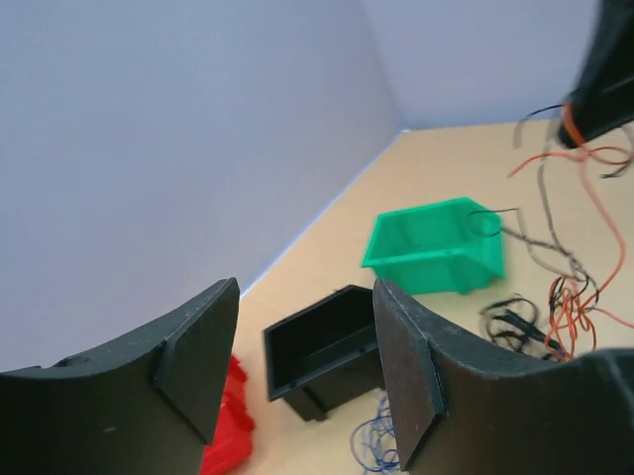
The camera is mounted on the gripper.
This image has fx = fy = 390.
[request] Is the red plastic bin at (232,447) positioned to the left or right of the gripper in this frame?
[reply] Confirmed: left.
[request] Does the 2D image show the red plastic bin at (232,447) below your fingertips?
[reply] Yes.
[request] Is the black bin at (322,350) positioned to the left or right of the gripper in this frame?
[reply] Confirmed: right.
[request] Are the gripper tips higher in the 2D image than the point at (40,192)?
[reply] No.
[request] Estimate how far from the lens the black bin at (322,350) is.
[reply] It's 0.556 m away.
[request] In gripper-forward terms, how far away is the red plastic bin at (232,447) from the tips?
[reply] About 0.017 m.
